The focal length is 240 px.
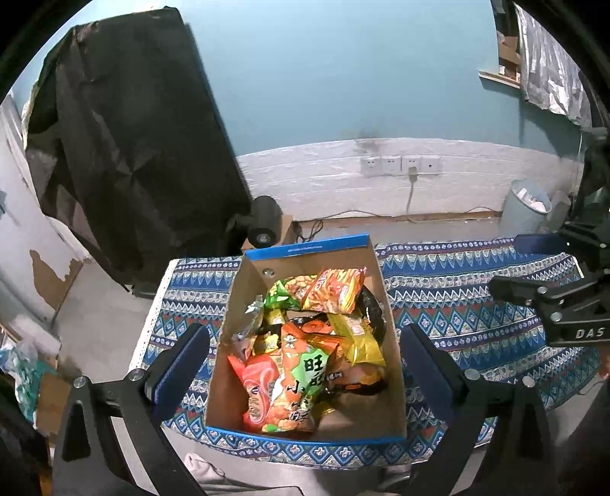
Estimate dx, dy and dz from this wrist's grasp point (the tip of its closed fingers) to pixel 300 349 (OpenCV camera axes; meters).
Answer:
(-0.004, 0.067, 0.115)

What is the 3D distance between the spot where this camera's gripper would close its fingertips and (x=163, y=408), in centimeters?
8.9

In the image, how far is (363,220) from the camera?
1.08 m

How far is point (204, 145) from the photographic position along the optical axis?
669 mm

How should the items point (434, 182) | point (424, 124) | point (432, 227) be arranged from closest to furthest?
1. point (424, 124)
2. point (434, 182)
3. point (432, 227)

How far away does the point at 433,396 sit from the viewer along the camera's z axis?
0.07 metres

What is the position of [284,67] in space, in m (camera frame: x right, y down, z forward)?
(-0.065, -0.648, 0.604)

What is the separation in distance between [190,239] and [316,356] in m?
0.57

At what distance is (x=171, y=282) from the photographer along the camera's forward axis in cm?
53.2

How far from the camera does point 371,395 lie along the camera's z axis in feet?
0.88

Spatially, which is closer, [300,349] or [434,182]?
[300,349]

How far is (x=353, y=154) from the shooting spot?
33.14 inches

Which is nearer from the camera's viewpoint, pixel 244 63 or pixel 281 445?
pixel 281 445

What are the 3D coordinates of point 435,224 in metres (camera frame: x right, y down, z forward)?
(0.630, -0.156, 0.987)

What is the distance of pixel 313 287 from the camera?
325mm

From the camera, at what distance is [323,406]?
283 mm

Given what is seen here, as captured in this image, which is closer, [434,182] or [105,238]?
[105,238]

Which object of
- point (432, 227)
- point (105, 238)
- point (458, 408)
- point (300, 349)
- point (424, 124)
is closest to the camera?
point (458, 408)

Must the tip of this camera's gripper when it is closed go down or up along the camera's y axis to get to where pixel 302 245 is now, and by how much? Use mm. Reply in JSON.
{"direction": "up", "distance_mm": 55}

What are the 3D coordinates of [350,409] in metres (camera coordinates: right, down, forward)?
(0.068, 0.223, 0.287)

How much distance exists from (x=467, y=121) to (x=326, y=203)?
0.73m

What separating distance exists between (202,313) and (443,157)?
39.56 inches

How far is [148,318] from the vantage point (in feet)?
1.54

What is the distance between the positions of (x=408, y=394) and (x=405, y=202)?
2.903 feet

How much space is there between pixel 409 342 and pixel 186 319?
49.9cm

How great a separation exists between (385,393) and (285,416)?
157 mm

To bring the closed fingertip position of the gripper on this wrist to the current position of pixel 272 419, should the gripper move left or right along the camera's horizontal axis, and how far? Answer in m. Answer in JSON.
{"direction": "left", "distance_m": 0.037}
